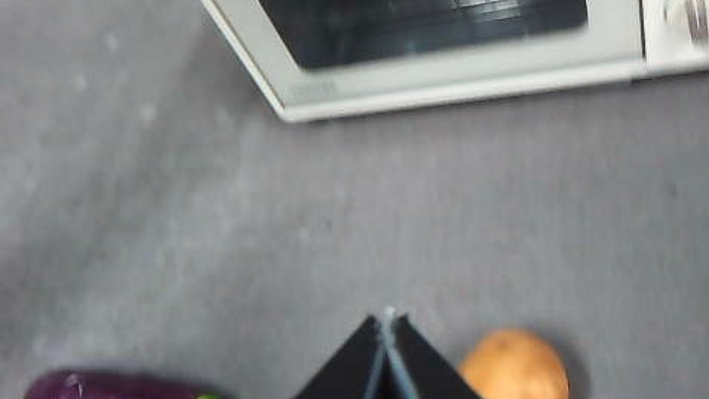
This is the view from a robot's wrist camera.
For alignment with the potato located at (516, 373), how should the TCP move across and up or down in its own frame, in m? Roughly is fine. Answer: It's 0.07 meters to the right and 0.14 meters down.
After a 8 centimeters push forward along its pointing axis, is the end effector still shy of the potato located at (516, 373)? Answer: yes
